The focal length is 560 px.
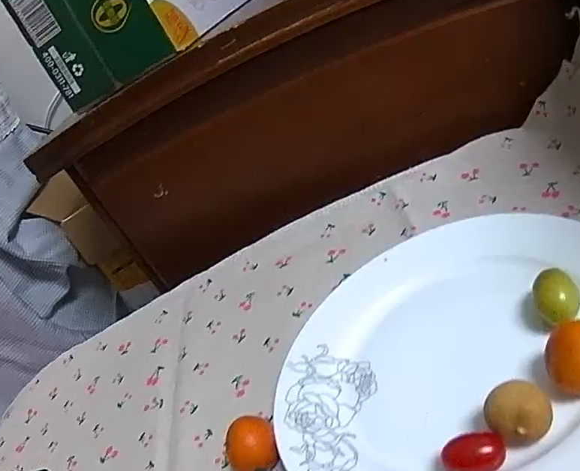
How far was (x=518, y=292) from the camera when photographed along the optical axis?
27.6 centimetres

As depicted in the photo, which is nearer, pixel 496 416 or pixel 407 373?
pixel 496 416

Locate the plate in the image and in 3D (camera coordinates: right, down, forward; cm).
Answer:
[435, 297], at (8.2, 3.4, 30.5)

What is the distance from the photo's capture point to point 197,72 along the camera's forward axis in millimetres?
410

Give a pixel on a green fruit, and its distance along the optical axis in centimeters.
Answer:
(557, 295), 23.7 centimeters

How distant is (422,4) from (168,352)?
1.038ft

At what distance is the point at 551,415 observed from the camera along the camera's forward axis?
19.3 centimetres

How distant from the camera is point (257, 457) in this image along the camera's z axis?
0.259 m

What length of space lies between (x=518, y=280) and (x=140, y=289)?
1.771 ft

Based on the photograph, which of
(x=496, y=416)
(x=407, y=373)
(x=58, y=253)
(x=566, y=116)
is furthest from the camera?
(x=58, y=253)

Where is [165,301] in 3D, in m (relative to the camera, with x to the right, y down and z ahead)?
(-0.106, 0.053, 0.463)

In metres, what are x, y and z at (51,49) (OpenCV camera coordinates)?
(-0.195, -0.160, 0.413)

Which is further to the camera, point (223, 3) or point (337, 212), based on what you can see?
point (223, 3)

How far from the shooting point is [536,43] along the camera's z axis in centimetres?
38.3

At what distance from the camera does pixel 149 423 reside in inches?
13.78

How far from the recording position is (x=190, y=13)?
0.436m

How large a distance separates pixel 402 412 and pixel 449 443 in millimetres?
47

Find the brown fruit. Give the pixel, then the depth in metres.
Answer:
(518, 412), 0.195 metres

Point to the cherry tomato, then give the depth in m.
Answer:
(473, 454), 0.197 m

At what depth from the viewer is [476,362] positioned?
0.255 meters

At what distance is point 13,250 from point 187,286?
0.311 m
